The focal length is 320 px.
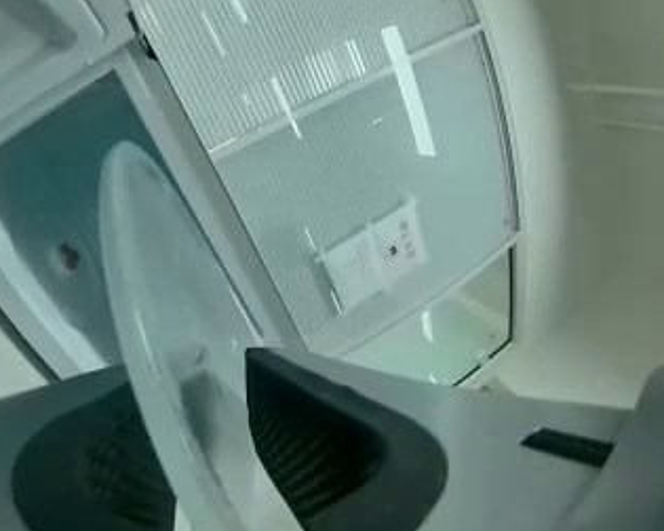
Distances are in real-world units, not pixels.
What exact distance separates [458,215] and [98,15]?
158.4 cm

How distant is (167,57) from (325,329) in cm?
121.7

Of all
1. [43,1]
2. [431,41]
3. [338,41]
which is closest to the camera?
[43,1]

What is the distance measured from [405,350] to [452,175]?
0.909 m

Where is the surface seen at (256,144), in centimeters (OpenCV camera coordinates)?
(-23.1, -39.1, 96.0)

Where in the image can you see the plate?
(152, 317)

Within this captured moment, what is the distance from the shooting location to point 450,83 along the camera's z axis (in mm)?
1225

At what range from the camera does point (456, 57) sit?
119.7 cm

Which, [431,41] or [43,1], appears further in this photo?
[431,41]

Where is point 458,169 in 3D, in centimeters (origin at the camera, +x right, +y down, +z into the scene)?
(57.2, -39.7, 141.3)

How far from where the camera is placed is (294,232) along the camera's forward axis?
116.0 cm

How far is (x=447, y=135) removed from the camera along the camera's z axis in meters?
1.316

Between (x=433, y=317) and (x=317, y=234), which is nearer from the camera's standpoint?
(x=317, y=234)

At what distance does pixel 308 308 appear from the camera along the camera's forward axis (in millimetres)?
1335

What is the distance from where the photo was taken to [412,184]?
4.329ft

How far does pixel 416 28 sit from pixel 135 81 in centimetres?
127.3

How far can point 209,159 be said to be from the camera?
0.728 feet

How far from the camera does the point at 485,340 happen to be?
7.139ft
